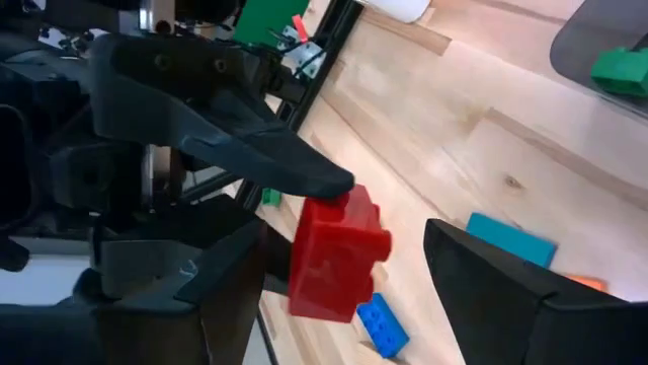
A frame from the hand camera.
I'd like to know which is nearer the camera: the surface at (x=188, y=232) or the surface at (x=469, y=179). Use a full sentence.
Answer:
Comparing the surface at (x=188, y=232) with the surface at (x=469, y=179), the nearer to the camera is the surface at (x=188, y=232).
How far do you reckon the red block seen at (x=334, y=254) is from the surface at (x=469, y=179), in centimeters? Use a full sentence.
Answer:
From the red block seen at (x=334, y=254) to the surface at (x=469, y=179) it is 29.8 centimetres.
Estimate how far from the lens the red block seen at (x=334, y=254) is. Use centimeters. Use a full sentence.
Answer:
The camera's distance to the red block seen at (x=334, y=254) comes out to 8.3 centimetres.
Say whether the surface at (x=531, y=290) sits closer to the lens than the surface at (x=631, y=201) does.
Answer:
Yes.
Tell me if the surface at (x=281, y=53) is nearer to the camera than 40 centimetres.
Answer:
No.
Report the depth value at the surface at (x=602, y=87). Use centimeters. Use a full sentence.
Answer:
Seen from the camera, the surface at (x=602, y=87) lies at a depth of 25.1 centimetres.
Please tell me the depth of the surface at (x=86, y=286) as seen from the camera. Use centimeters. Use a full sentence.
Answer:
Along the camera's viewing axis, the surface at (x=86, y=286) is 13.5 centimetres out.
